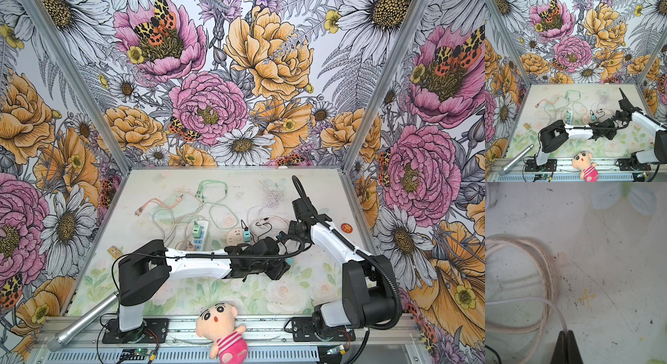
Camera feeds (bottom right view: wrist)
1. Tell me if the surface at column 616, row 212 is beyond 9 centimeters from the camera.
Yep.
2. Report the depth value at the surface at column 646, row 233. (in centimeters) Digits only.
15.2
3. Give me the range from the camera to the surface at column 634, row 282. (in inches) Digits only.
6.0
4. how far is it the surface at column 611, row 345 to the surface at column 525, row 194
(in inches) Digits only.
9.5
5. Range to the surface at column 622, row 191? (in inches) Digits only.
5.9
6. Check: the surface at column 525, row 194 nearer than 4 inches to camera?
Nope.
